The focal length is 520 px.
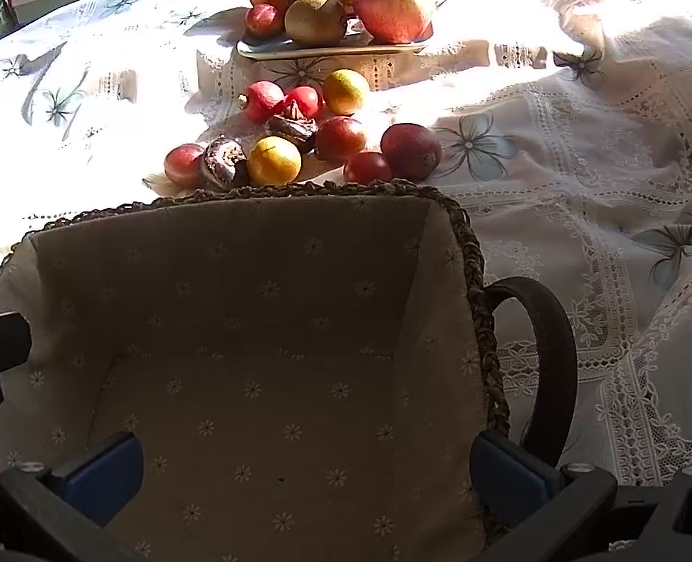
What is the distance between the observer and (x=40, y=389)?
0.801 ft

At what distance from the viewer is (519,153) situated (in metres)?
0.370

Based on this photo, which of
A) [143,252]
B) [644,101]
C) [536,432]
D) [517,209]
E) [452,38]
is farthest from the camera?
[452,38]

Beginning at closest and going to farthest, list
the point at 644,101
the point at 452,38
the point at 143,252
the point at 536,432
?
the point at 536,432 → the point at 143,252 → the point at 644,101 → the point at 452,38

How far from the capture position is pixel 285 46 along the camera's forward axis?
0.475 metres

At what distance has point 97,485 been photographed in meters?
0.091

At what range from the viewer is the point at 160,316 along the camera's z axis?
10.88 inches

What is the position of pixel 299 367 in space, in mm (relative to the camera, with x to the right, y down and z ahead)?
(-25, 47, 281)

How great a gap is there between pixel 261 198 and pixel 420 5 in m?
0.294

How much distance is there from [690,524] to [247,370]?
243 millimetres

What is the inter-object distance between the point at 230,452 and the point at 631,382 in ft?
0.662

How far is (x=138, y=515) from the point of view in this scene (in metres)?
0.236

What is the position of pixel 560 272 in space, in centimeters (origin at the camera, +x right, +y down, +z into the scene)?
(12.4, -0.6, 28.8)

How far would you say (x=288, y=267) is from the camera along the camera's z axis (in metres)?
0.252

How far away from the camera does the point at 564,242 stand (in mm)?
296

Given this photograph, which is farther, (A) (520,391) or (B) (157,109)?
(B) (157,109)

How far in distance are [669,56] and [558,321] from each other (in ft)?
1.326

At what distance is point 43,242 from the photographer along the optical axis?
24.7 centimetres

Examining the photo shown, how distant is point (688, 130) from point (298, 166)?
31.3 centimetres

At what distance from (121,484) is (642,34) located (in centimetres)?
56.6

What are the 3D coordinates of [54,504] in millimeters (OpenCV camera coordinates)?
(-44, 34, 67)

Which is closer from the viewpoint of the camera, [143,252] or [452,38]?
[143,252]

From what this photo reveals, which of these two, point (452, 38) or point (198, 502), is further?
point (452, 38)
